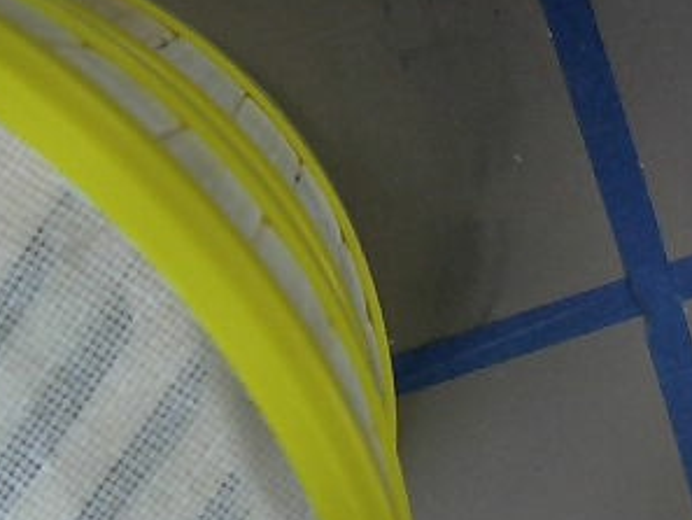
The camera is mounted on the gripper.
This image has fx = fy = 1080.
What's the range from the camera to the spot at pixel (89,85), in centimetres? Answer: About 11.4 cm.
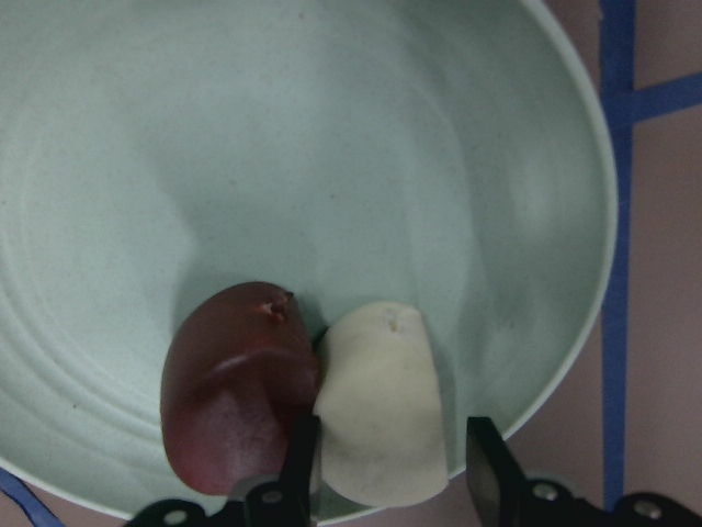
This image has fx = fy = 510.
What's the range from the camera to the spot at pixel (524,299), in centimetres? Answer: About 16.4 cm.
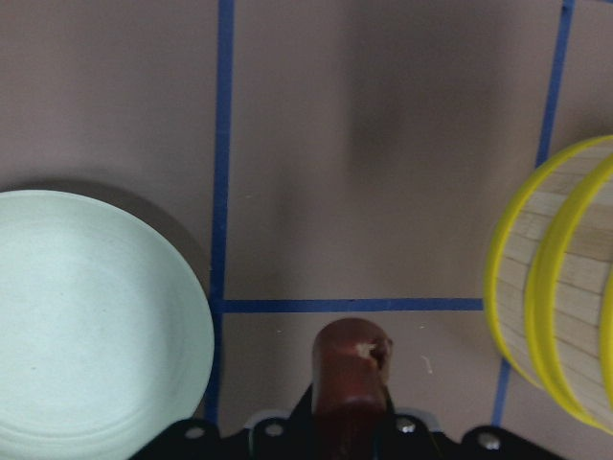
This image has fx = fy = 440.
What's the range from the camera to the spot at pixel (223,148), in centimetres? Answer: About 29.7 cm.
